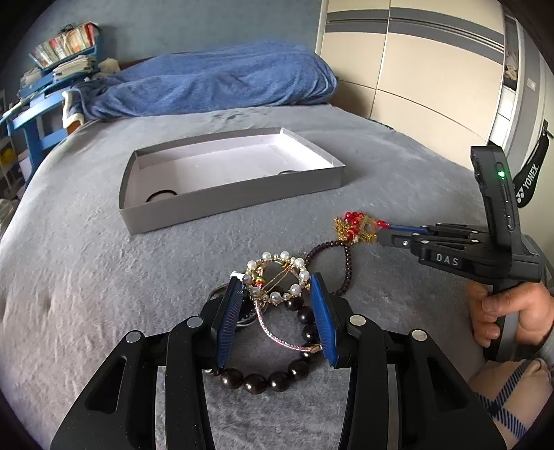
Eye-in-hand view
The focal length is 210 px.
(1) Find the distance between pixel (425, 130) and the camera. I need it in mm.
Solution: 1018
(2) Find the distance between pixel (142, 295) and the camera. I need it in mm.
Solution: 147
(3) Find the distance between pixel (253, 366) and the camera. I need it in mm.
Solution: 120
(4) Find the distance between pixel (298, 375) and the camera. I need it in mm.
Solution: 109
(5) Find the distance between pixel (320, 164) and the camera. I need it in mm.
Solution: 333
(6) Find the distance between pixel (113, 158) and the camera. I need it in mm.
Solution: 353
